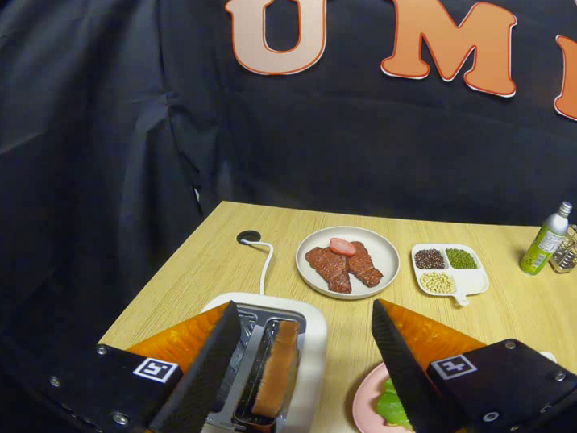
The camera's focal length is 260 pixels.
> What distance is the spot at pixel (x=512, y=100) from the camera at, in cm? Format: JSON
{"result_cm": 42.0}
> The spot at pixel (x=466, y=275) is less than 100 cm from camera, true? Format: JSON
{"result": true}
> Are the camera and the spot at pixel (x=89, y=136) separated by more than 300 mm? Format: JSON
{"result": true}
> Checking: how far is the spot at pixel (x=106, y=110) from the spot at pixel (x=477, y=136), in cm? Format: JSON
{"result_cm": 99.5}
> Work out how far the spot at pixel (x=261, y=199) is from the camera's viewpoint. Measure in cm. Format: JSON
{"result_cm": 91.0}
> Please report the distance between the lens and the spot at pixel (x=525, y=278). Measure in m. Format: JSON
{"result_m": 0.393}
